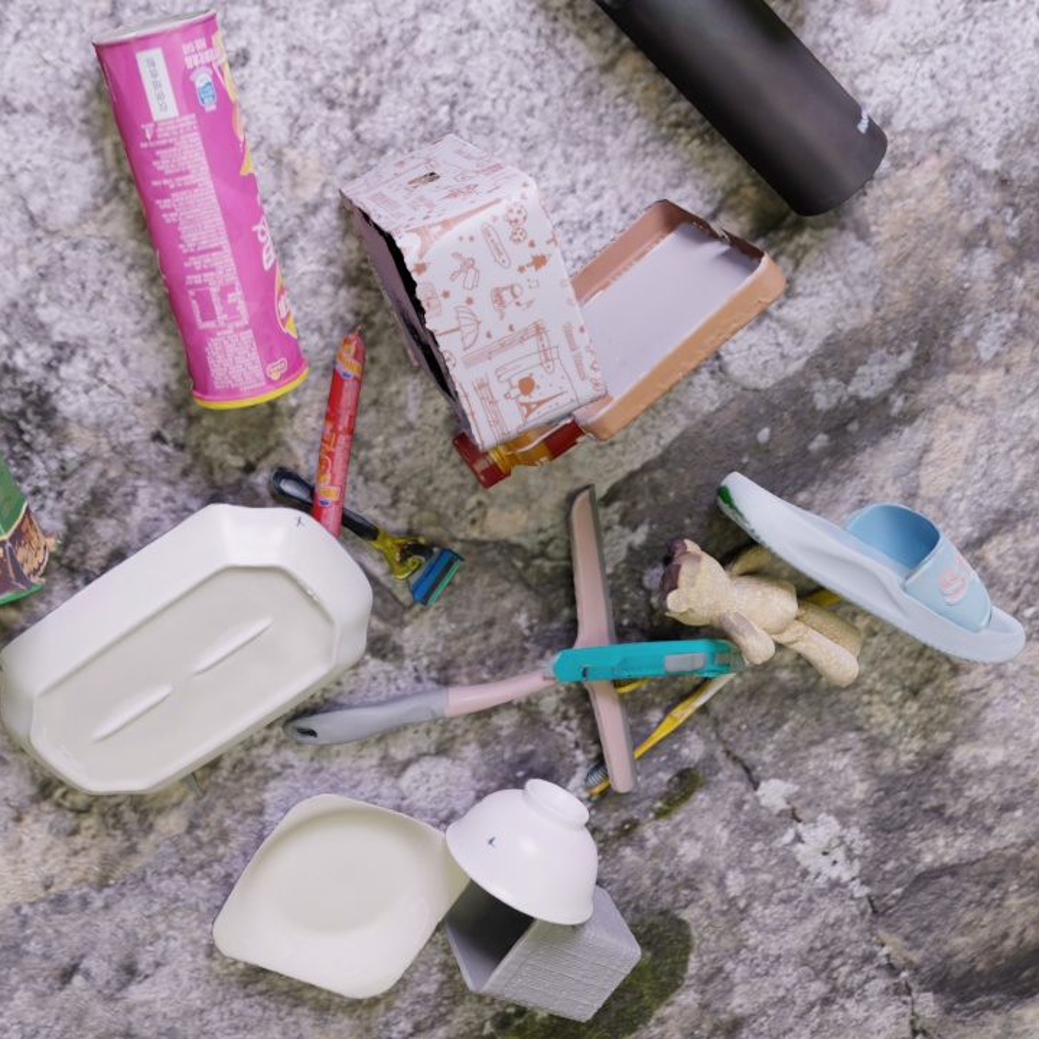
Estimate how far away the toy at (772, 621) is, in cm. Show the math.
Edges: (661, 580), (859, 664)
Physical size parallel to the image plane ~ 15.1 cm
Size in pixels = sqrt((859 - 661)**2 + (664 - 580)**2) = 215 px
Focal length ~ 1320 px
Depth = focal length * physical size / size in pixels = 1320 * 15.1 / 215 = 92.7 cm
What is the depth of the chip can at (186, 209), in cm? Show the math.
Edges: (153, 22), (252, 406)
Physical size parallel to the image plane ~ 22.4 cm
Size in pixels = sqrt((252 - 153)**2 + (406 - 22)**2) = 397 px
Depth = focal length * physical size / size in pixels = 1320 * 22.4 / 397 = 74.5 cm
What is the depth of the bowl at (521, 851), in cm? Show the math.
Edges: (449, 851), (597, 851)
Physical size parallel to the image plane ~ 10.6 cm
Size in pixels = 597 - 449 = 148 px
Depth = focal length * physical size / size in pixels = 1320 * 10.6 / 148 = 94.5 cm
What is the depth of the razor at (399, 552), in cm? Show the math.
Edges: (276, 467), (445, 587)
Physical size parallel to the image plane ~ 13.7 cm
Size in pixels = sqrt((445 - 276)**2 + (587 - 467)**2) = 207 px
Depth = focal length * physical size / size in pixels = 1320 * 13.7 / 207 = 87.4 cm
